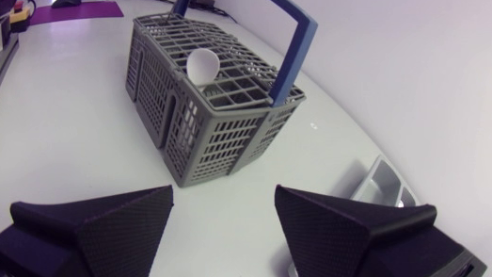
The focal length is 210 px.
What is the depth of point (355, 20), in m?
0.538
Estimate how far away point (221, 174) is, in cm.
26.2
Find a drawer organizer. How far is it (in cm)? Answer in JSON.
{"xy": [377, 178], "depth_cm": 38.4}
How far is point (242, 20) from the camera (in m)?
0.927
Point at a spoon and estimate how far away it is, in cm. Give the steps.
Pixel: (202, 66)
Endpoints: (203, 48), (203, 85)
Span in pixels = 85 - 48 = 37 px
Actual span ≈ 3.1 cm
Depth = focal length · actual span / span in pixels = 210 · 3.1 / 37 = 17.6 cm
